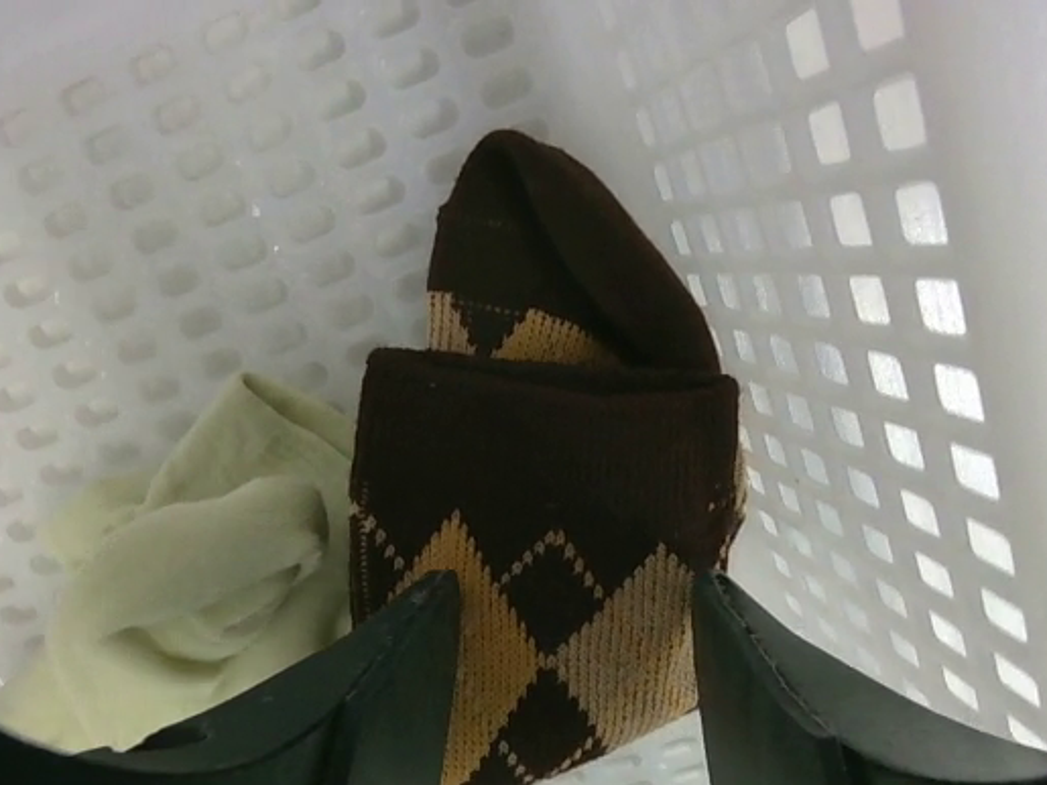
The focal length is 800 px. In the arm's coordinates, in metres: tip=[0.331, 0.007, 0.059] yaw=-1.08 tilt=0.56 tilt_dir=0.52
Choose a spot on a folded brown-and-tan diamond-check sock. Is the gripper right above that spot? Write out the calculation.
Folded brown-and-tan diamond-check sock: at (549, 468)
Spot straight below the gripper: (572, 591)
Error right in the image ~ -0.004 m
Error up in the image ~ 0.025 m
Image right, in the arm's axes = (cos(yaw), sin(yaw)) = (cos(-1.08), sin(-1.08)) = (0.471, -0.882)
Image up, in the arm's axes = (-sin(yaw), cos(yaw)) = (0.882, 0.471)
Move = error right * image right + error up * image up = -0.004 * (0.471, -0.882) + 0.025 * (0.882, 0.471) = (0.020, 0.015) m
Target = tip + move = (0.331, 0.007) + (0.020, 0.015) = (0.351, 0.022) m
Distance to move = sqrt(0.020**2 + 0.015**2) = 0.025 m
Lined up (within 0.02 m)? 0.025 >= 0.02, so no
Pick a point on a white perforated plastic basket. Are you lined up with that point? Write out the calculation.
White perforated plastic basket: at (210, 204)
Spot straight below the gripper: (572, 591)
Error right in the image ~ -0.075 m
Error up in the image ~ 0.071 m
Image right, in the arm's axes = (cos(yaw), sin(yaw)) = (cos(-1.08), sin(-1.08)) = (0.471, -0.882)
Image up, in the arm's axes = (-sin(yaw), cos(yaw)) = (0.882, 0.471)
Move = error right * image right + error up * image up = -0.075 * (0.471, -0.882) + 0.071 * (0.882, 0.471) = (0.027, 0.100) m
Target = tip + move = (0.331, 0.007) + (0.027, 0.100) = (0.358, 0.107) m
Distance to move = sqrt(0.027**2 + 0.100**2) = 0.104 m
Lined up (within 0.02 m)? 0.104 >= 0.02, so no
